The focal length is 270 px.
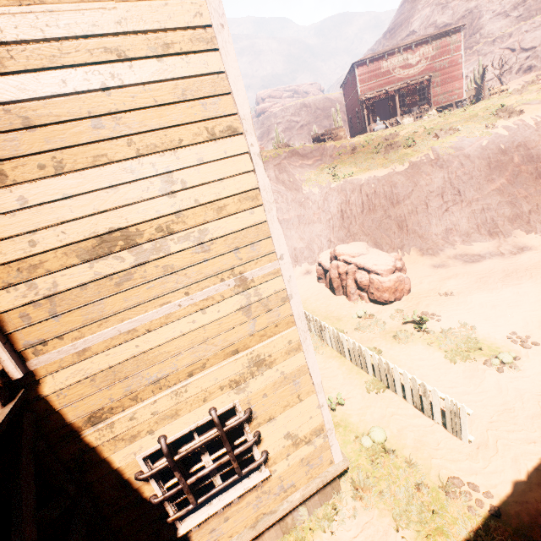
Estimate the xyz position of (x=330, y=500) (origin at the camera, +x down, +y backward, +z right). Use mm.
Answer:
(4481, -5262, 1159)

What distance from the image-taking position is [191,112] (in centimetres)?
296

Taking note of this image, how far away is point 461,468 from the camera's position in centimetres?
525

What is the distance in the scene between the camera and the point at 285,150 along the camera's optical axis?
2456cm

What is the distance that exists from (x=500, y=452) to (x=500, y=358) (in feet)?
8.69

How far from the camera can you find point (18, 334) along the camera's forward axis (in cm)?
272

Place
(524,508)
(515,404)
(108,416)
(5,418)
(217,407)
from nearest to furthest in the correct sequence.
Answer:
(5,418) → (108,416) → (217,407) → (524,508) → (515,404)

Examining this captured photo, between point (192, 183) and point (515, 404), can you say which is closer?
point (192, 183)

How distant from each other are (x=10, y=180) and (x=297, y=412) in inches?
182

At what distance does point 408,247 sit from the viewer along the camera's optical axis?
49.9 ft

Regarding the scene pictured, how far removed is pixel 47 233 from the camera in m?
2.66

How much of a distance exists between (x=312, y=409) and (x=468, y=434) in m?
3.79

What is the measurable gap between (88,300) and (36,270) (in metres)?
0.53

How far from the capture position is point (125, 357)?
316 cm

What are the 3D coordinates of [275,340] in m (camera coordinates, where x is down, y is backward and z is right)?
(1.02, -3.95, 0.08)

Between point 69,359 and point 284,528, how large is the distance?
4.89 metres

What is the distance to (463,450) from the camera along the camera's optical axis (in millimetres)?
5527

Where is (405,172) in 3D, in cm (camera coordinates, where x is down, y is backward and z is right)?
(-579, -1603, 799)

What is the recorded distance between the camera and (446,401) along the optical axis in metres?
5.66

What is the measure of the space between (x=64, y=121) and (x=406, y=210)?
53.9ft

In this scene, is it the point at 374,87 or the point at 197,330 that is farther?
the point at 374,87

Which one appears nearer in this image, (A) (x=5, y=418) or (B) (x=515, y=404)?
(A) (x=5, y=418)

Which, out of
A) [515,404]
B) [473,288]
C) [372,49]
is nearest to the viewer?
[515,404]
